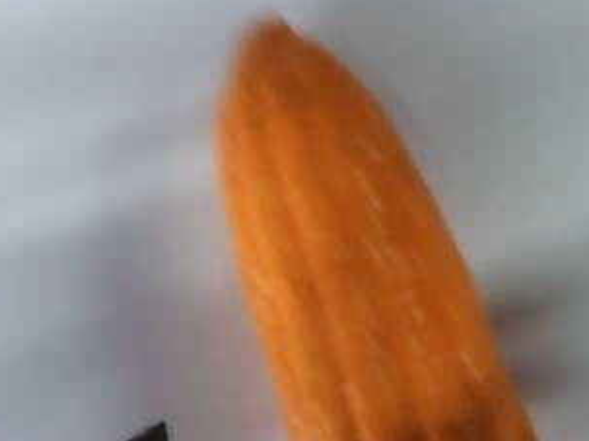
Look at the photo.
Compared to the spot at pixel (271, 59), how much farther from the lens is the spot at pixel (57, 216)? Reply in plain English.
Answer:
1.4 inches, approximately.
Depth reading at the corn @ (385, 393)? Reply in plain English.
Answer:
Around 6.0 inches.
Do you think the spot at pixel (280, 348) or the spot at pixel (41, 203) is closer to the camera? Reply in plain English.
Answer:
The spot at pixel (280, 348) is the nearer one.
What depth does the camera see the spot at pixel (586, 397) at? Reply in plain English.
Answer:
Estimated at 7.9 inches.
